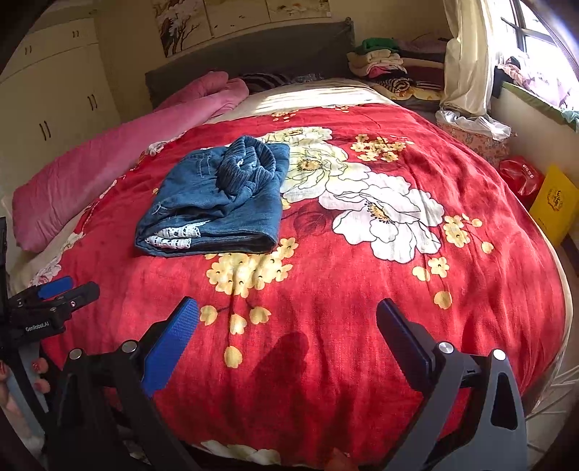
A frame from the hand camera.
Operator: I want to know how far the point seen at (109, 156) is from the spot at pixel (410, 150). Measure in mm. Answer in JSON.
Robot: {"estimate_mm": 859}
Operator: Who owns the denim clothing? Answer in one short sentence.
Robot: I can't tell from the photo who owns it.
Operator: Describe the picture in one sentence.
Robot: A folded piece of blue denim clothing lies on a bed with a red floral cover, with black gripper parts in the foreground and a stack of folded fabrics in the background.
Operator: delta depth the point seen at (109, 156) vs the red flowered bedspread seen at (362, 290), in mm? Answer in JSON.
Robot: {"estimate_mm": 372}
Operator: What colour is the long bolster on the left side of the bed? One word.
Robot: Pink
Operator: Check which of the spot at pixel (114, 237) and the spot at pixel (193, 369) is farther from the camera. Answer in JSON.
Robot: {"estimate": "spot at pixel (114, 237)"}
